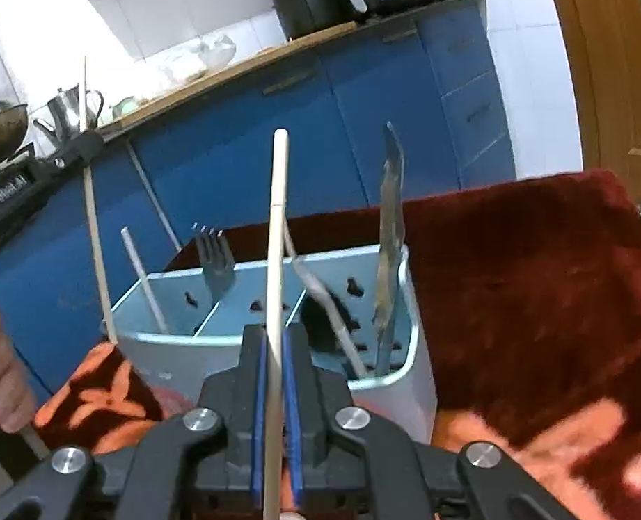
The distance from the camera to the white stick at (x=144, y=281) comes out to 0.283 meters.
Of the fork at (x=217, y=264) and the light blue utensil holder at (x=412, y=375), the more remote from the camera is the fork.
The knife at (x=389, y=226) is at a depth of 0.203 meters.
Taking the spot at (x=214, y=400) as the reference, the white spoon handle at (x=325, y=302) is farther away by 0.146 meters.
